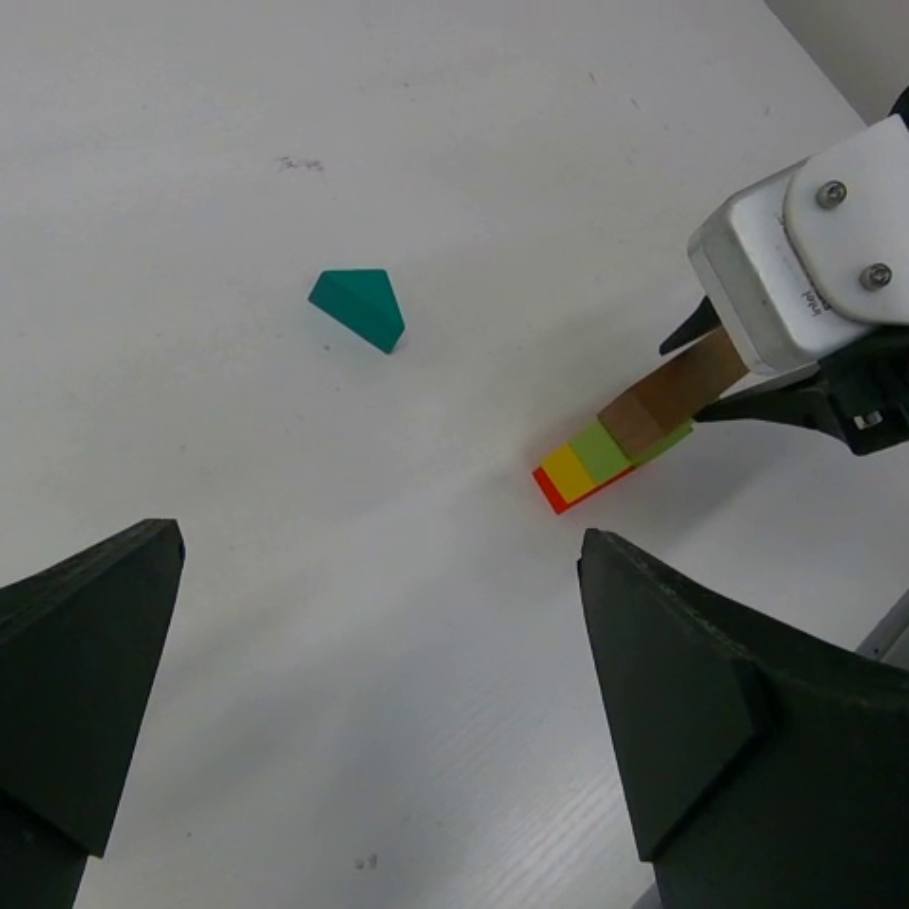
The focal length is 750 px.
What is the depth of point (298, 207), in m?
0.388
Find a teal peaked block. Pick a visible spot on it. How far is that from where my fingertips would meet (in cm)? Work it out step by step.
Where the fingertips would meet: at (374, 544), depth ≈ 14.9 cm
Teal peaked block: at (360, 298), depth ≈ 35.0 cm
Forward = object depth - fingertip depth = 35.0 - 14.9 = 20.1 cm
Right of the fingertips ≈ -1.5 cm
Down from the fingertips ≈ -9.3 cm
Total distance = √(forward² + right² + down²) = √(20.1² + (-1.5)² + (-9.3)²) = 22.2 cm
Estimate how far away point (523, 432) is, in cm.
38.3
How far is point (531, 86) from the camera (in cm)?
50.3
